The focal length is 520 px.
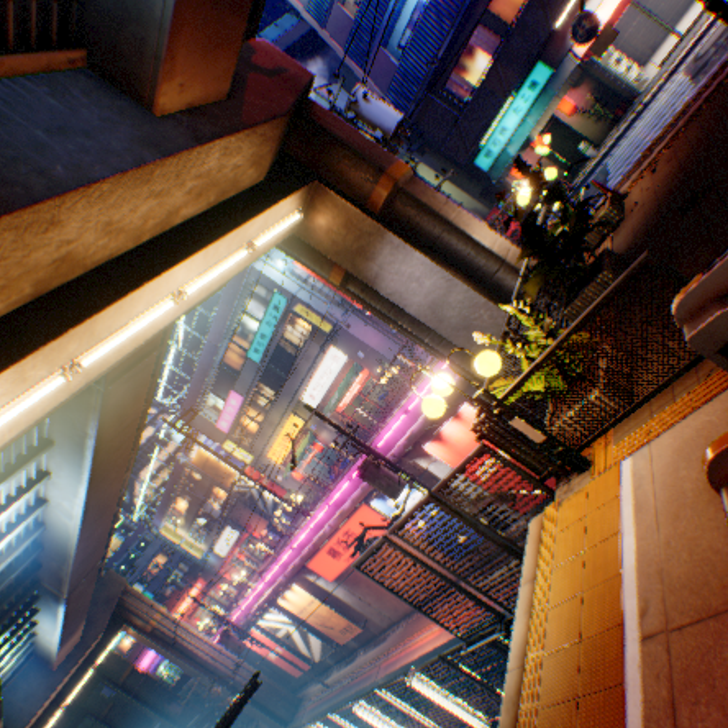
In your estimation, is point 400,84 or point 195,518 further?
point 195,518

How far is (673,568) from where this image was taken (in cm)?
394

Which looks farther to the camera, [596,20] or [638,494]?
[596,20]

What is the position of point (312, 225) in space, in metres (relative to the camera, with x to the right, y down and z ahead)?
(-1.30, -3.38, 13.35)

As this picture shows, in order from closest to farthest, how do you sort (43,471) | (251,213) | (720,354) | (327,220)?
(720,354) < (251,213) < (327,220) < (43,471)

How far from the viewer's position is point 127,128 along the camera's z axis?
7754 millimetres

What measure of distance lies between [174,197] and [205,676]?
3392 cm

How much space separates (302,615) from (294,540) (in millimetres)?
5228

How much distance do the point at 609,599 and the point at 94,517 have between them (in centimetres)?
1808

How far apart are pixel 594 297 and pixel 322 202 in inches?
268

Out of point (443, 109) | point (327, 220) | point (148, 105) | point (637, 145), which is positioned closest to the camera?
point (148, 105)

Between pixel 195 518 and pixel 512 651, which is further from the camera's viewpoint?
pixel 195 518

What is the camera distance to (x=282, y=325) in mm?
32874

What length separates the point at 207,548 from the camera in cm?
5600

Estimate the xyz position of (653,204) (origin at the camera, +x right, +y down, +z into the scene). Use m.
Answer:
(5.46, -2.97, 10.33)

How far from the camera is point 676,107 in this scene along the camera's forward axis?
614 inches

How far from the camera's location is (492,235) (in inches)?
528

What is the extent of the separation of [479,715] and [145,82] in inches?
499

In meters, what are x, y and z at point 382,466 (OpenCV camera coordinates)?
(0.63, 3.57, 17.74)

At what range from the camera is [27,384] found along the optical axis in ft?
21.3

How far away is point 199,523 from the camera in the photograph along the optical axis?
55.9 m

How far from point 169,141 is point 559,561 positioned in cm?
775

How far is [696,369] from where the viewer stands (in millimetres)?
5432
